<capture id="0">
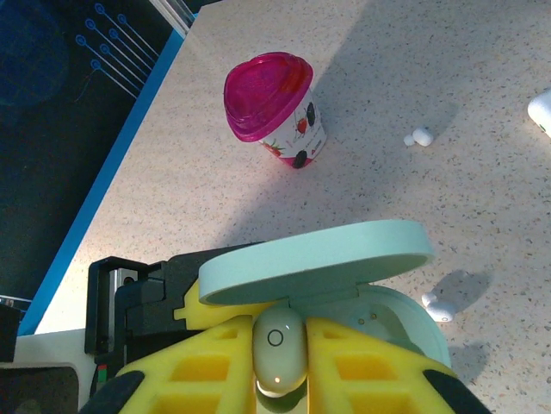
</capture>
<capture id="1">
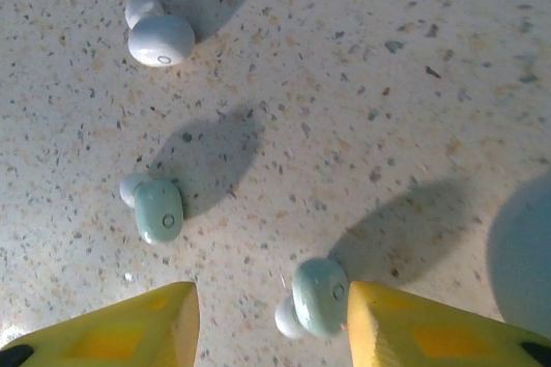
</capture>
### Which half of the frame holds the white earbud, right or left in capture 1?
Left.

